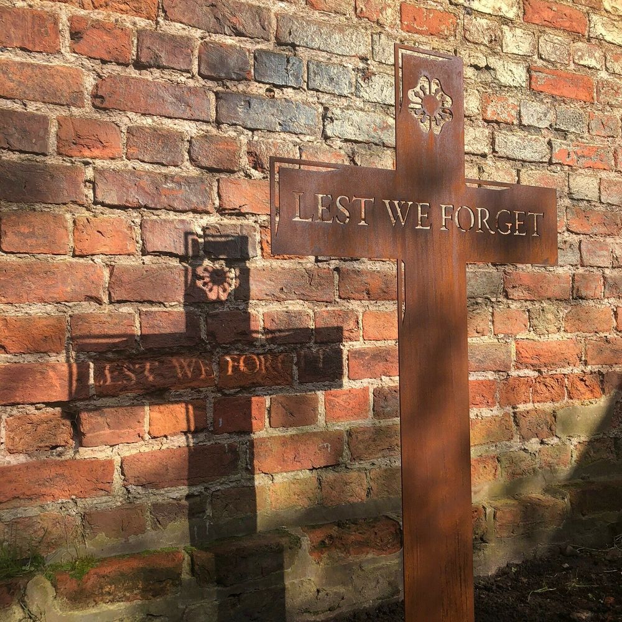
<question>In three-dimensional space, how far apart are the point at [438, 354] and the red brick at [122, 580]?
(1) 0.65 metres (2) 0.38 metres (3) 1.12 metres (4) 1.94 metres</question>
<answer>1</answer>
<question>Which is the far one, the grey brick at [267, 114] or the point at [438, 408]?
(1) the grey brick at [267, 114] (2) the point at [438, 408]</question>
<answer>1</answer>
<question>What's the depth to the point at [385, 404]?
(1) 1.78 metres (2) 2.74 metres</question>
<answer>1</answer>
